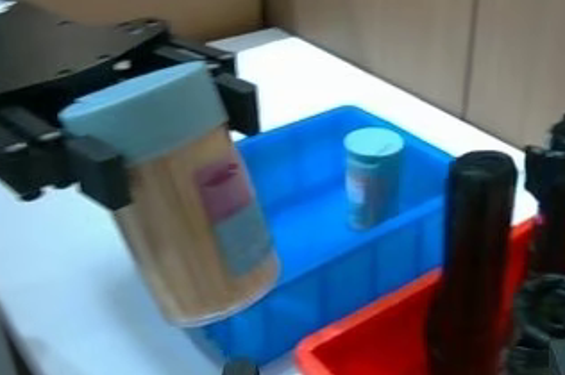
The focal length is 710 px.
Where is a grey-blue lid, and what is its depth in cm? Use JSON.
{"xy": [154, 113], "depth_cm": 21.5}
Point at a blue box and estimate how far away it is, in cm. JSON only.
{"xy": [338, 266], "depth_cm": 47.9}
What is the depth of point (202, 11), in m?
0.958
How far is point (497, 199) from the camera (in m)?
0.388
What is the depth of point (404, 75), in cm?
85.4
